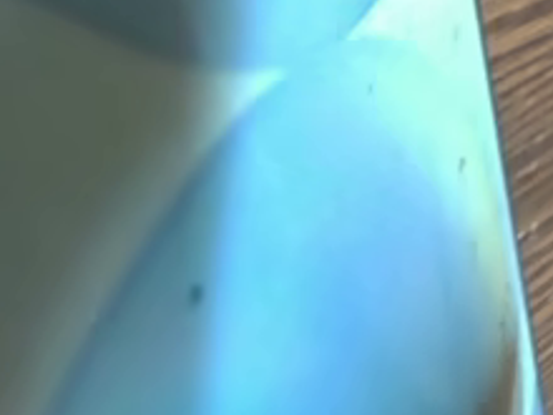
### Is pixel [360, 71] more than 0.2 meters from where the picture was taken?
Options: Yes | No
No

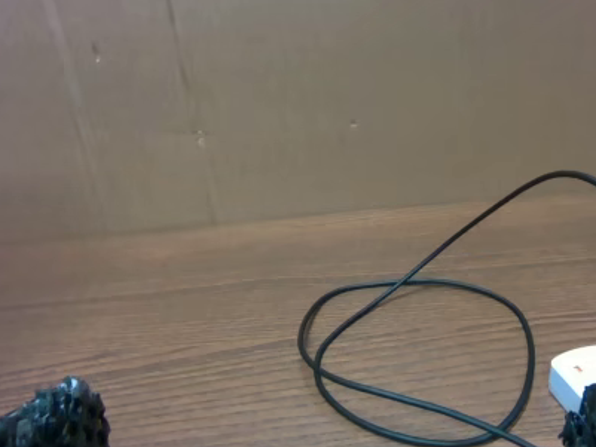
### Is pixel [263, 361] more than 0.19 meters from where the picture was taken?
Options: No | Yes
Yes

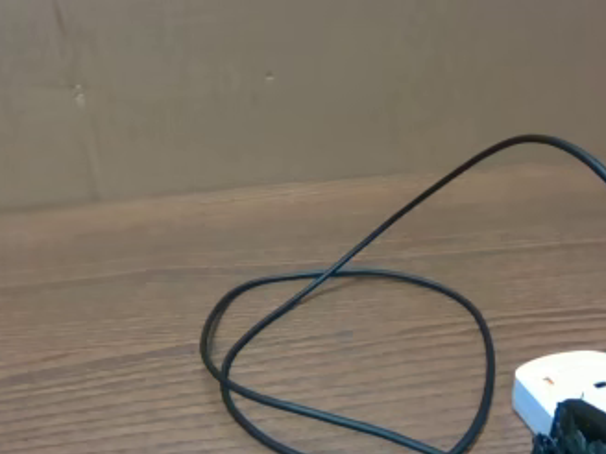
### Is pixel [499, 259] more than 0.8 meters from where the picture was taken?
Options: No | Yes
No

